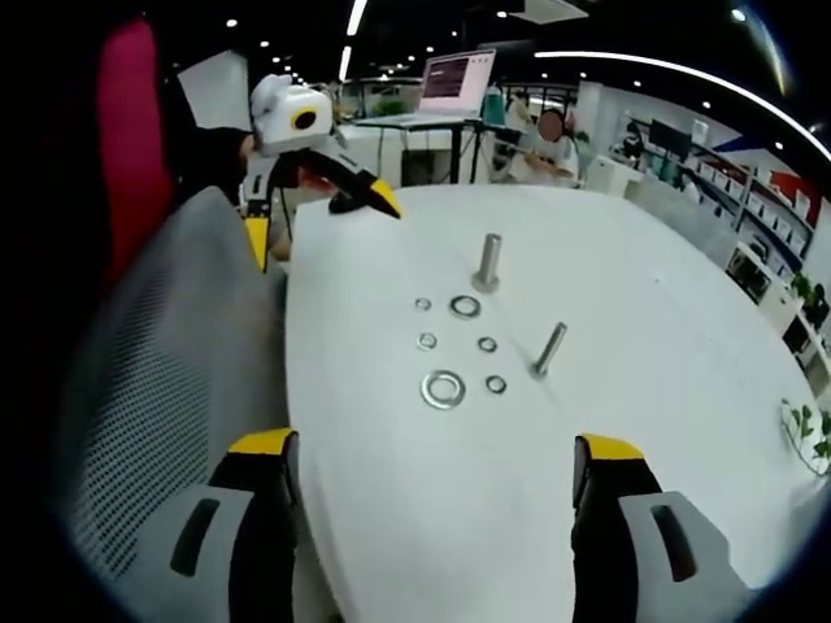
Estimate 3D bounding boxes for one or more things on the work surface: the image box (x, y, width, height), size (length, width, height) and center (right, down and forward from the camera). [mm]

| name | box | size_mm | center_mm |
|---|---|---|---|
| metal bolt | [531, 322, 36, 56] | [12, 8, 58] | [111, 36, 211] |

